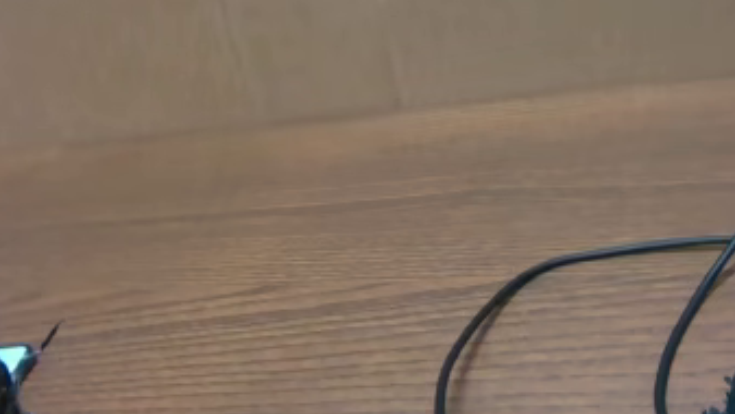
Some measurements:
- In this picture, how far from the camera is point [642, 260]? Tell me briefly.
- Roughly 396mm from the viewpoint.
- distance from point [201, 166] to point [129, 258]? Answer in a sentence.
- They're about 134mm apart.
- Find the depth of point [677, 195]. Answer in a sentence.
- Its depth is about 439mm.
